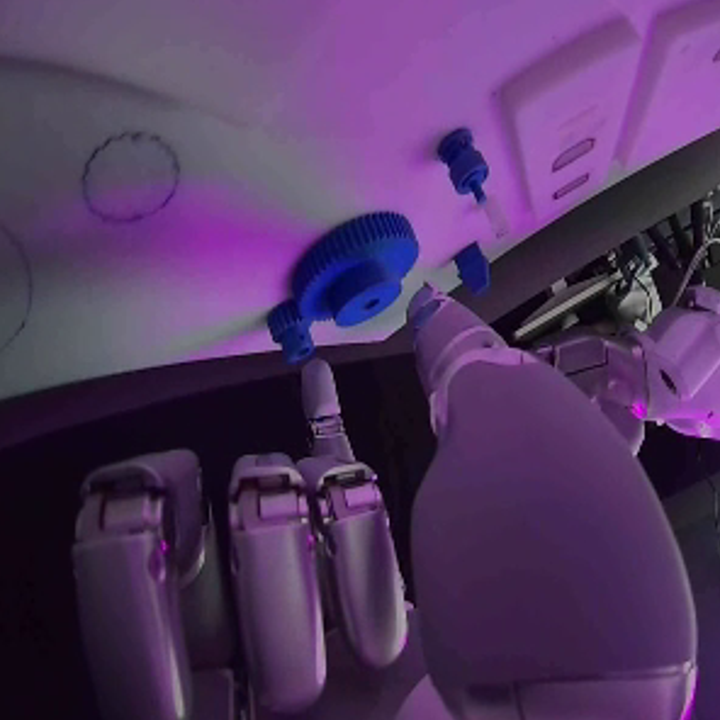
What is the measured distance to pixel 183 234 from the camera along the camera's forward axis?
0.091m

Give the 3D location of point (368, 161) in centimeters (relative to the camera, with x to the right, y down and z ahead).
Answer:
(0.1, -5.2, 10.3)

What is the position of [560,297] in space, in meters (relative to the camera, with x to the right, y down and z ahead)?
(0.952, -0.269, 1.392)

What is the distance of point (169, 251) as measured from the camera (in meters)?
0.092

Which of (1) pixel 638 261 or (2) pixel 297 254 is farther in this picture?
(1) pixel 638 261

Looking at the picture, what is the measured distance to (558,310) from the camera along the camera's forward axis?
1413mm

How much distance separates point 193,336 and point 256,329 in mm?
36

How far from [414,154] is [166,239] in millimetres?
82

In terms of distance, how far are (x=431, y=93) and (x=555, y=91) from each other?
43mm

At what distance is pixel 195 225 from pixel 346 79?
53mm

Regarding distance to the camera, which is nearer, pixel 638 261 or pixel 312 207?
pixel 312 207

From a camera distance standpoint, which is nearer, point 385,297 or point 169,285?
point 169,285

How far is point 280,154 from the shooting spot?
85 millimetres

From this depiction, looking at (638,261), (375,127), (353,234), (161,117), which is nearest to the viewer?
(161,117)

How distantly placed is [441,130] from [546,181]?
7.7 centimetres

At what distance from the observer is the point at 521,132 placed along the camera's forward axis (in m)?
0.102

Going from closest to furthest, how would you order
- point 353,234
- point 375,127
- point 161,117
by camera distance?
point 161,117, point 375,127, point 353,234

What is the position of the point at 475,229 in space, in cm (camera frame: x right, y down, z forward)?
(6.8, -6.5, 18.7)

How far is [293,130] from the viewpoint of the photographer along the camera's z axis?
80mm

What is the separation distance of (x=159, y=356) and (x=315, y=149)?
0.101 metres

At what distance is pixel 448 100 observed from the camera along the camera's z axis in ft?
0.295

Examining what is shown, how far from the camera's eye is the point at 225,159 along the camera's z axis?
7.7 cm

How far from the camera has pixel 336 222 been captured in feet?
0.414
